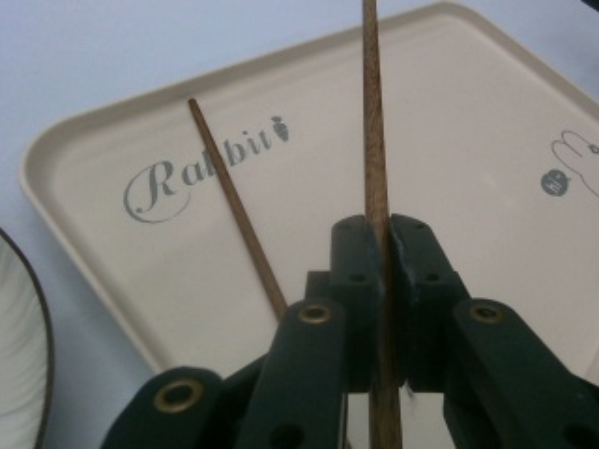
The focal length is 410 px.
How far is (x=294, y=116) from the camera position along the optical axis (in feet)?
0.81

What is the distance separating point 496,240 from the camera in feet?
0.74

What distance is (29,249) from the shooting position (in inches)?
6.96

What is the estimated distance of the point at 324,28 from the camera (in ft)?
1.02

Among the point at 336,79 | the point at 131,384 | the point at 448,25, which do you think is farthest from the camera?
the point at 448,25

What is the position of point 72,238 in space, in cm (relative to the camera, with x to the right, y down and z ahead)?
(-9.5, 0.6, 18.0)

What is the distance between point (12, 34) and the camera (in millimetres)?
241

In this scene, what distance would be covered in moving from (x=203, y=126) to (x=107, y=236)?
0.08m

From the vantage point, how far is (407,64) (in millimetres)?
303

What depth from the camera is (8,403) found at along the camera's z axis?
0.446 ft

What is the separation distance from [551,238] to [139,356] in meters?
0.23

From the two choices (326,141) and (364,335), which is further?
(326,141)

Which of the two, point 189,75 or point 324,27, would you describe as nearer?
point 189,75

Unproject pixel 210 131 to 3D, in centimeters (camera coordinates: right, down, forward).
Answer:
(-4.8, -5.1, 22.8)

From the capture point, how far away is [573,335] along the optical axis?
0.662ft

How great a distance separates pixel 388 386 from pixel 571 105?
0.35m

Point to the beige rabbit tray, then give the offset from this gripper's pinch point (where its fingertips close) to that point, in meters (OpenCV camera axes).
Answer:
[467, 120], offset (0.100, -0.083, 0.170)

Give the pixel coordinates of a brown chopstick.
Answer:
(371,113)

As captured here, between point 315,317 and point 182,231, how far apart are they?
13.3cm
